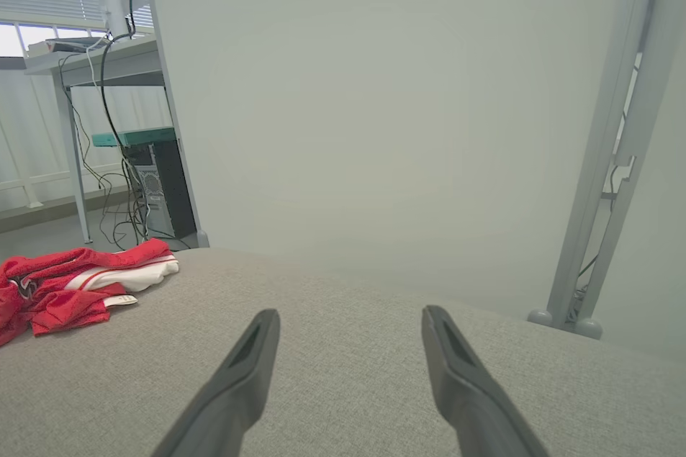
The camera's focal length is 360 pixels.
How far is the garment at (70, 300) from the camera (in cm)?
37.9
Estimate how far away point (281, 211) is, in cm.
88.1
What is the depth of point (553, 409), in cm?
24.0
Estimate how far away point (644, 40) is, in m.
0.432
